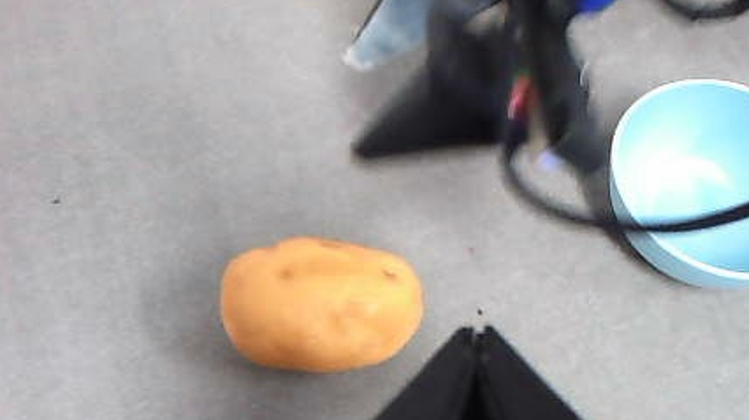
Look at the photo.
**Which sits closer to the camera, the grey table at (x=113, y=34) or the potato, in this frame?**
the potato

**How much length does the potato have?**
around 0.091 m

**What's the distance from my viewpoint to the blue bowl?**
around 0.461 m

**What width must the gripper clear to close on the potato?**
around 0.061 m

